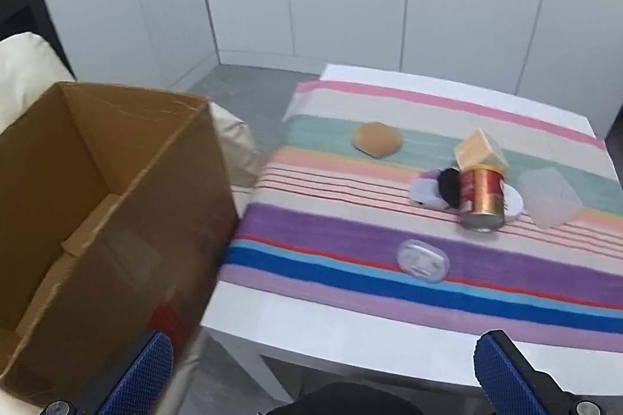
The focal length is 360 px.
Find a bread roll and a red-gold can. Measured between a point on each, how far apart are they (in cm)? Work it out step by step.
Bread roll: pixel (376, 140), depth ~ 48.8 cm
Red-gold can: pixel (482, 198), depth ~ 36.5 cm
Gap across the image ~ 13.5 cm
Depth gap = 48.8 - 36.5 = 12.3 cm
Straight-line distance = sqrt(gap across the image**2 + depth gap**2) = sqrt(13.5**2 + 12.3**2) = 18.3 cm
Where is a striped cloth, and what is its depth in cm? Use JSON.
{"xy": [442, 291], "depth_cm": 36.2}
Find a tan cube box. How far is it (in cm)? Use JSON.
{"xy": [481, 150], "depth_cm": 41.0}
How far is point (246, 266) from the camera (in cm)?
38.7
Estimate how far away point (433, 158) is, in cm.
48.3
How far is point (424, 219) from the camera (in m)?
0.419
